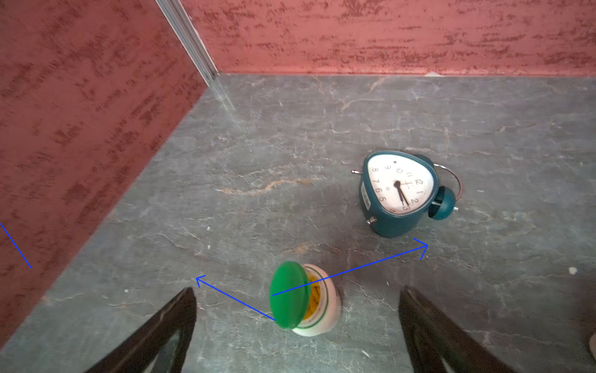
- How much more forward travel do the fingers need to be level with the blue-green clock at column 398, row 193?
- Approx. 13.9 centimeters.
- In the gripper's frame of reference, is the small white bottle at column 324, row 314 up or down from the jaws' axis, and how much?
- Offset is 6.7 centimeters down.
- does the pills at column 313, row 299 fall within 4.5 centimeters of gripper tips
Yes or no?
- No.
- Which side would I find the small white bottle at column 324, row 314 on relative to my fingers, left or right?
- Going by the photo, right.
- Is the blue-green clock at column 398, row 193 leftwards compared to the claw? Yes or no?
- No.
